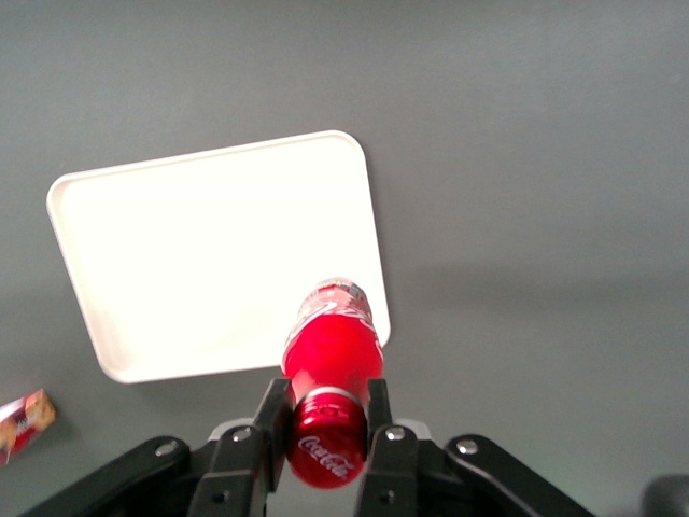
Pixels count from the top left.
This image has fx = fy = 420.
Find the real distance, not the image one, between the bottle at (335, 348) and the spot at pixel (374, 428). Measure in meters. Roughly 0.060 meters
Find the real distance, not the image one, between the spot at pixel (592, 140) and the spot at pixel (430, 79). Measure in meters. Roughly 0.192 meters
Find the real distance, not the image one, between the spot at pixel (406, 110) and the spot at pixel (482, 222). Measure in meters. Roughly 0.154 meters
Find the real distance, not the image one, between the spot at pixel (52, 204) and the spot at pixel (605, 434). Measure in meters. Roughly 0.753 meters
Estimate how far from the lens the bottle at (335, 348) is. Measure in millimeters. Roughly 174 millimeters
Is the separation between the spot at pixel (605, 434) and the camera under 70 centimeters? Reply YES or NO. YES
